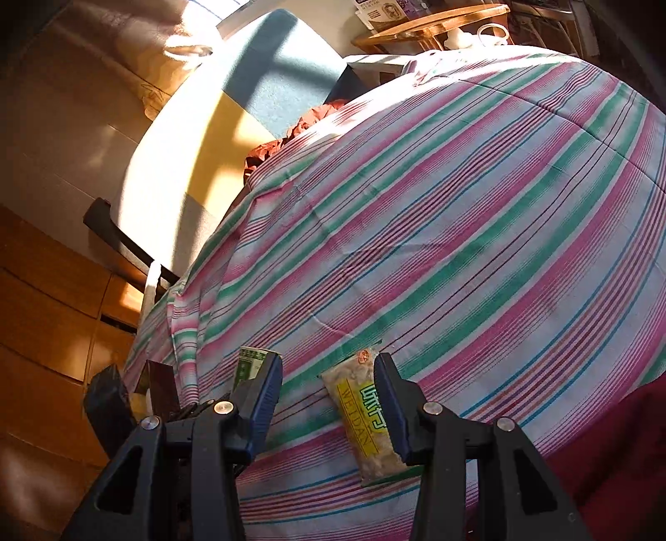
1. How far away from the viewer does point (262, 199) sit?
Approx. 39.0 cm.
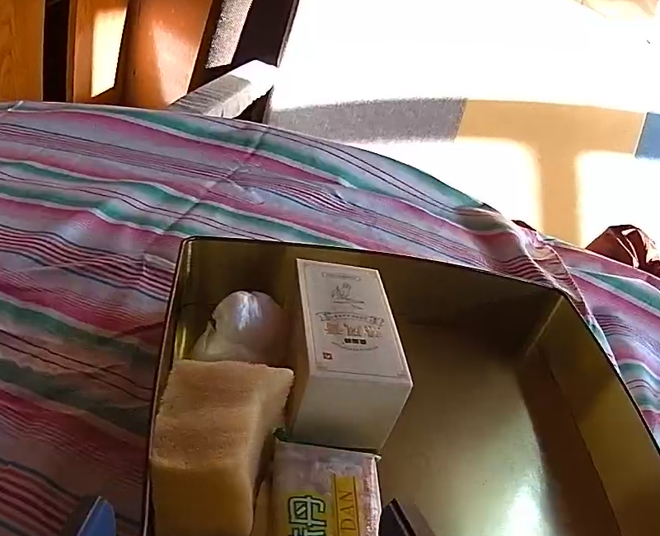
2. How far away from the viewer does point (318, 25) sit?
Approx. 97.0 cm.
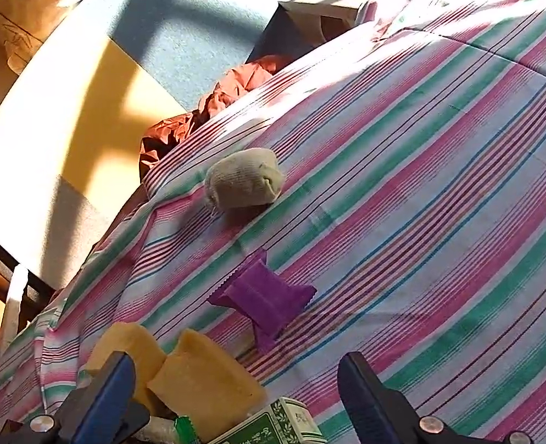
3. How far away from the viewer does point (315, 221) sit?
Approx. 27.5 cm.
